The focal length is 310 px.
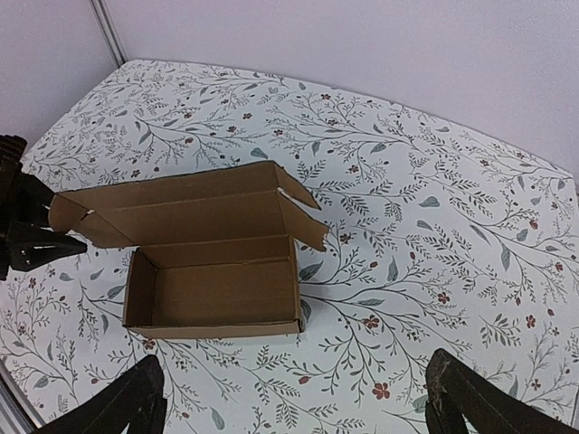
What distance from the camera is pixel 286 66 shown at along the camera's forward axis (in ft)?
1.857

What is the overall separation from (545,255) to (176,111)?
665mm

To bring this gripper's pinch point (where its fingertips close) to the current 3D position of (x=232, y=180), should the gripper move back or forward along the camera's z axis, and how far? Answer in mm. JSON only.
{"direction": "forward", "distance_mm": 130}

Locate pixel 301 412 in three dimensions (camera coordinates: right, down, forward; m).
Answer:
(0.011, 0.195, 0.262)

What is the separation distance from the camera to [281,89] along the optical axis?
0.554 m

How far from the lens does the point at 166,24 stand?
59.5 centimetres

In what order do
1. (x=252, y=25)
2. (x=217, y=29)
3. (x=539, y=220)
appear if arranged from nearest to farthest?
1. (x=539, y=220)
2. (x=252, y=25)
3. (x=217, y=29)

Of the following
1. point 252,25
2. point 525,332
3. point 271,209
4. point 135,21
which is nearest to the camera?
point 271,209

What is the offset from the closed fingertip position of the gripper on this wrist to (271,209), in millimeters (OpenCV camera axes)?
(-17, -57, 160)

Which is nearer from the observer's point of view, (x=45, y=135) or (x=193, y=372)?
(x=193, y=372)

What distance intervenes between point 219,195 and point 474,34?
1.408 ft

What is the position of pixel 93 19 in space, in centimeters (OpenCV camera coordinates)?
(-53.7, -53.3, 60.3)

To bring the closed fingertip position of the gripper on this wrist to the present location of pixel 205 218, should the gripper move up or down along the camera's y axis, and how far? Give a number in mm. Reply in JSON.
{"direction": "up", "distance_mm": 50}

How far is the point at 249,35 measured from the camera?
0.539 m

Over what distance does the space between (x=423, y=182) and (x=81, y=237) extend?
20.20 inches

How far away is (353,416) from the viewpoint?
0.839 feet

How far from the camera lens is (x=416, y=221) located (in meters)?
0.374

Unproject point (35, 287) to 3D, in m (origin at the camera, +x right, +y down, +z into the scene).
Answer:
(-0.390, 0.112, 0.350)

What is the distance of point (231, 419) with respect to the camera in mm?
260

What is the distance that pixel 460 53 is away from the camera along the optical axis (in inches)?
15.12

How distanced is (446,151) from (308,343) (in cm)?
35.5

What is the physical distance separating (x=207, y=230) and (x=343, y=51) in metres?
0.401

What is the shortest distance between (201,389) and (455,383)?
28.4 centimetres

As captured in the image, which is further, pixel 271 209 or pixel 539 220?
pixel 539 220

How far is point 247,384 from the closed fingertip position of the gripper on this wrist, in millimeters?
228

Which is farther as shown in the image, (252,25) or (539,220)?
(252,25)

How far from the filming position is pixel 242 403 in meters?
0.270
